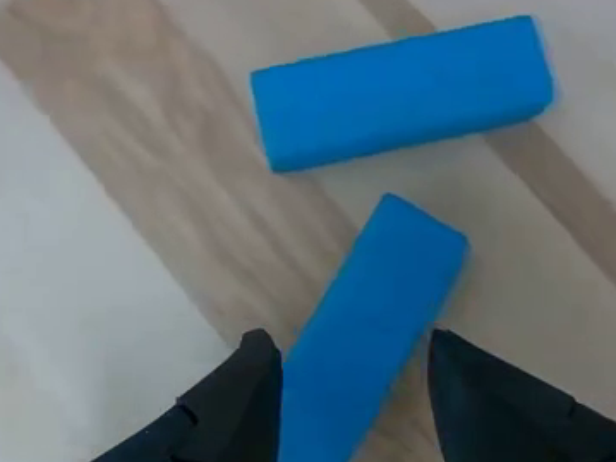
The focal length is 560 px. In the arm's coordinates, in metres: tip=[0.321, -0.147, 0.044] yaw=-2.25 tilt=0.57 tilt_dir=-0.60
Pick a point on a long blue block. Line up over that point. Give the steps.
Long blue block: pixel (390, 287)
Where the gripper would land: (350, 366)
Error right in the picture ≈ 0.010 m
Error up in the picture ≈ 0.018 m
Picture right, in the arm's axes = (cos(yaw), sin(yaw)) = (cos(-2.25), sin(-2.25)) = (-0.628, -0.778)
Picture up, in the arm's axes = (-sin(yaw), cos(yaw)) = (0.778, -0.628)
Move = error right × picture right + error up × picture up = 0.010 × (-0.628, -0.778) + 0.018 × (0.778, -0.628) = (0.008, -0.019) m
New position = tip + move = (0.321, -0.147) + (0.008, -0.019) = (0.329, -0.166) m
Distance to move = √(0.008² + (-0.019)²) = 0.021 m
Already lined up (within 0.02 m)? 0.021 ≥ 0.02, so no
